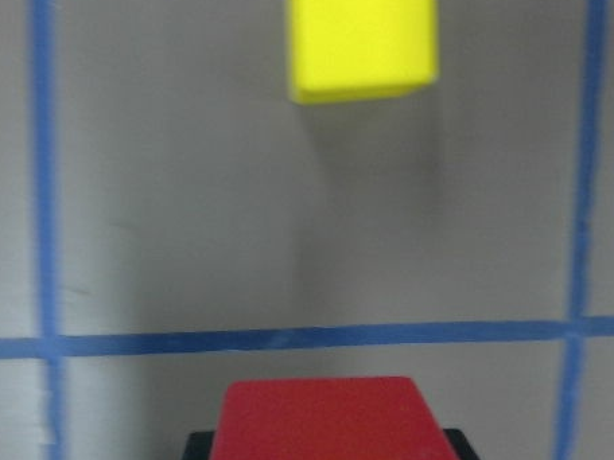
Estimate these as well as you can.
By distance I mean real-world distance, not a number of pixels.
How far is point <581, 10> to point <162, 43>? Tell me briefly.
Just about 18.6 centimetres.

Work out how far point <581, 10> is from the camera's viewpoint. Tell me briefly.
Depth: 28.6 centimetres.

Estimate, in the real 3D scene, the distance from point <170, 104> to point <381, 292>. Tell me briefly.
They're about 12.8 centimetres apart.

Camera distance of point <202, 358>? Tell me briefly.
28.5 centimetres, roughly.

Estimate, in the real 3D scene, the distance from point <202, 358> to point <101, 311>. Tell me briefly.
Approximately 5.1 centimetres.

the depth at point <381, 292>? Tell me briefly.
About 29.0 centimetres from the camera.

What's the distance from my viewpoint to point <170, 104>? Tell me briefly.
The camera is 27.3 centimetres from point <170, 104>.

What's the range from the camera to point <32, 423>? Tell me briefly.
Approximately 28.1 centimetres.

